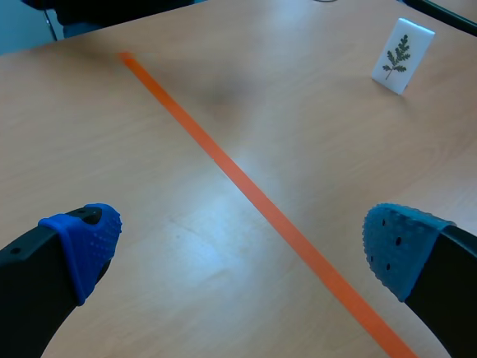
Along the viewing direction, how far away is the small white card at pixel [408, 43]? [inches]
17.8 inches

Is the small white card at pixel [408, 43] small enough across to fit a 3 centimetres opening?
no

